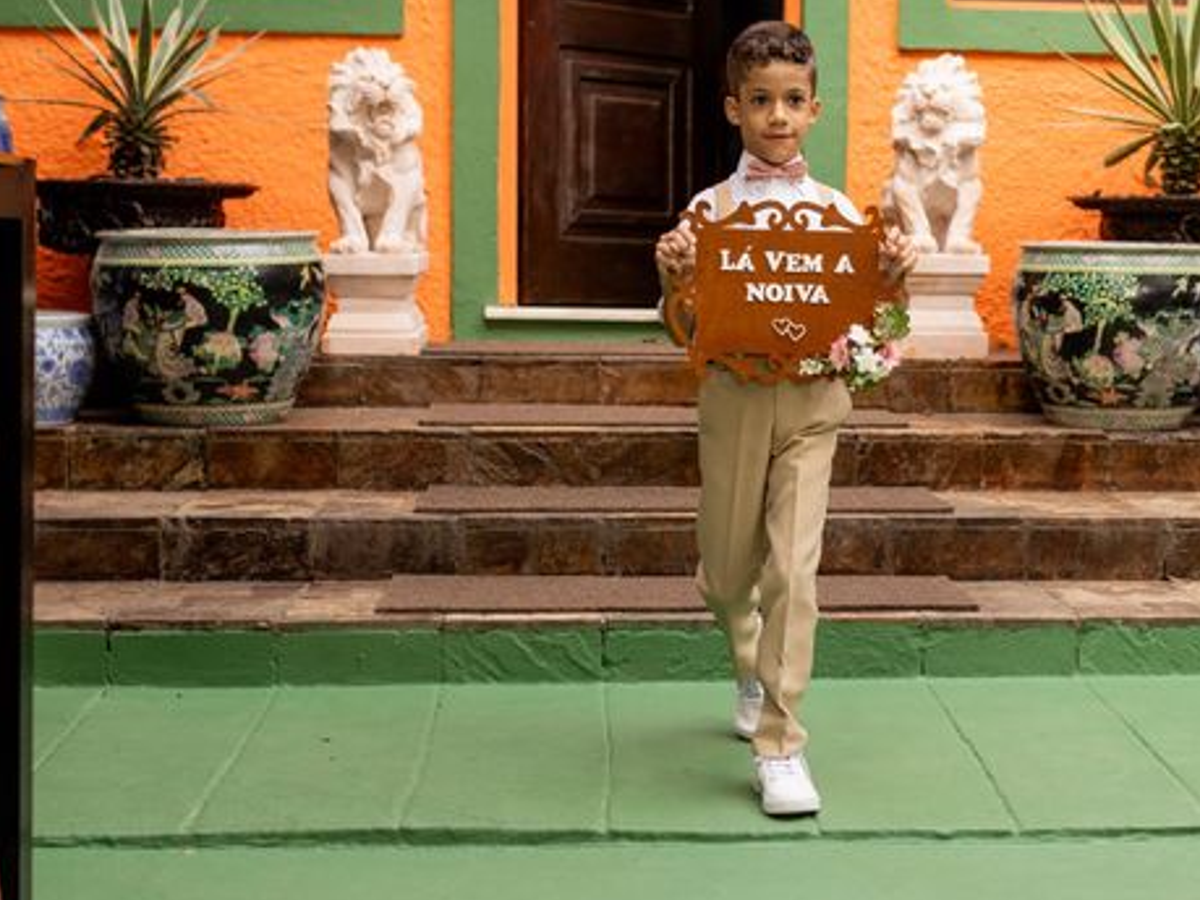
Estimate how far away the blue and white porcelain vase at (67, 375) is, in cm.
493.8
